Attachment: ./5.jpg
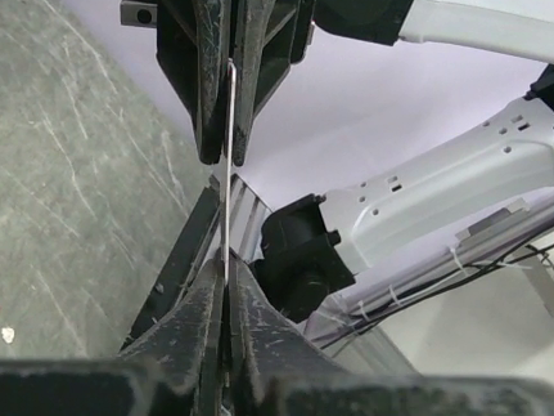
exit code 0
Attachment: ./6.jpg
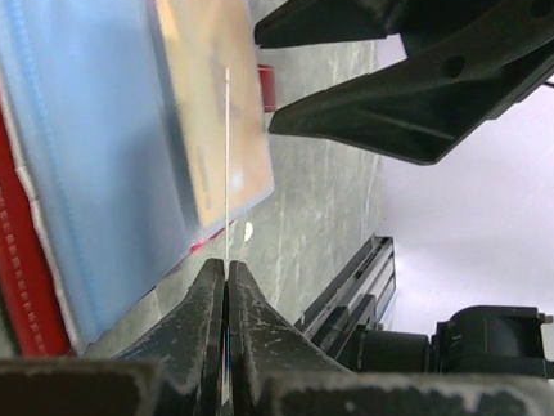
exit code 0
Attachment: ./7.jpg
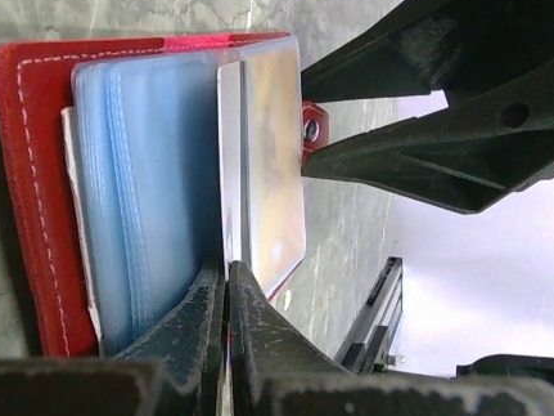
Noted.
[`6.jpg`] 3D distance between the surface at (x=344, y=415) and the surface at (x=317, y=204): 13 inches.
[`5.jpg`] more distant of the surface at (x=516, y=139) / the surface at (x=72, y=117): The surface at (x=72, y=117).
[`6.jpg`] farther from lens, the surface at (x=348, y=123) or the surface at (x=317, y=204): The surface at (x=317, y=204).
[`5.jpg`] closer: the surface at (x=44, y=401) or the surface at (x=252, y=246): The surface at (x=44, y=401).
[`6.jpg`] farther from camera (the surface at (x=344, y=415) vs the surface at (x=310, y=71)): The surface at (x=310, y=71).
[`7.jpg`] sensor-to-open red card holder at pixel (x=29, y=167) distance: 3 inches.
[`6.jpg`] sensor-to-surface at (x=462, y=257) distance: 27 inches.
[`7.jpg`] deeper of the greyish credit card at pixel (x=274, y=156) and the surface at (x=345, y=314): The surface at (x=345, y=314).
